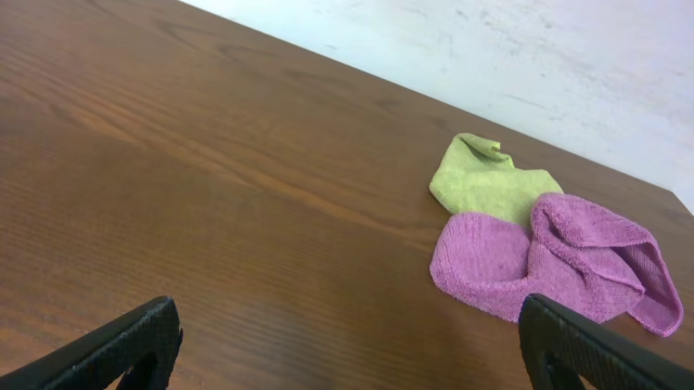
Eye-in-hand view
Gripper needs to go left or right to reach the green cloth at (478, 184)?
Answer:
right
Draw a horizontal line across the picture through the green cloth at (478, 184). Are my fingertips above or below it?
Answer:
below
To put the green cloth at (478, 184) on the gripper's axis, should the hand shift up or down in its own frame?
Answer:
down
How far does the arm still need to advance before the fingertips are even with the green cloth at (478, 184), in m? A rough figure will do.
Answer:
0.28 metres
